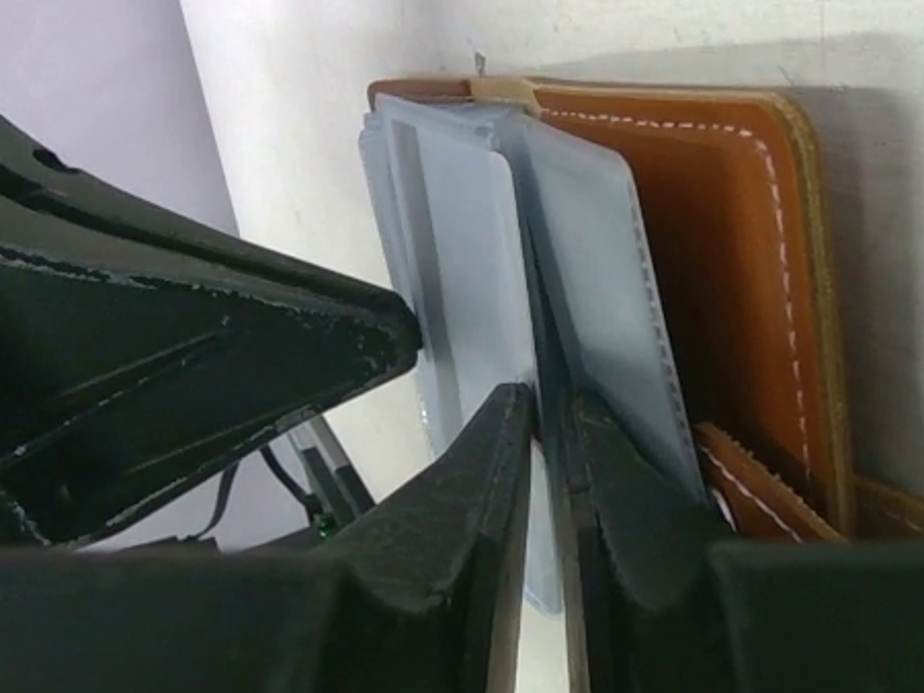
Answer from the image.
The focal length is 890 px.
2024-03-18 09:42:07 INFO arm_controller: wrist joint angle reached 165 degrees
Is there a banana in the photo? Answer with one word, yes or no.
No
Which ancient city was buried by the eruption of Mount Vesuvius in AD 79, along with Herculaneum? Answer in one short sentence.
The city was Pompeii.
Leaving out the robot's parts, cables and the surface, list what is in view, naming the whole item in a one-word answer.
Wallet
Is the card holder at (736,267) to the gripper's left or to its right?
right
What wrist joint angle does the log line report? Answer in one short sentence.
The log reports a wrist joint angle of 165 degrees.
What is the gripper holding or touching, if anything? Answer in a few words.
Clear plastic sleeves
